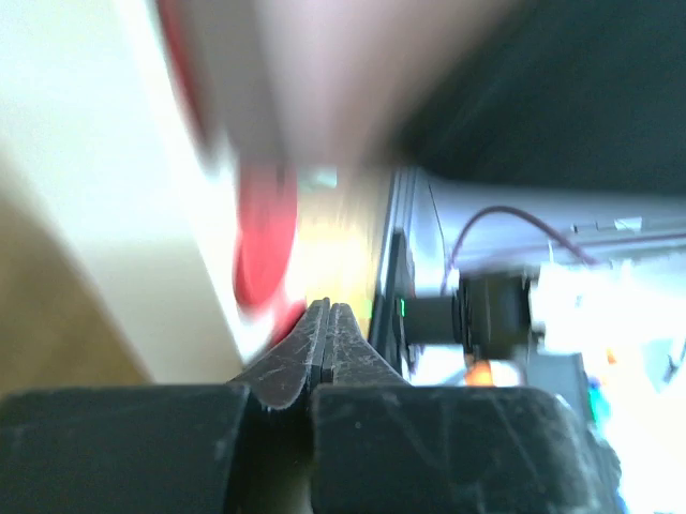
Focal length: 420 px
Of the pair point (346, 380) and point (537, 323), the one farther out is point (537, 323).
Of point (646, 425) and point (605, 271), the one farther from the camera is point (646, 425).
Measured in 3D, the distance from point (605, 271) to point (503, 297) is 3.2 inches.
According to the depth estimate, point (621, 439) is 75.9 inches from the camera.
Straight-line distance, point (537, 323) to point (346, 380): 12.2 inches.
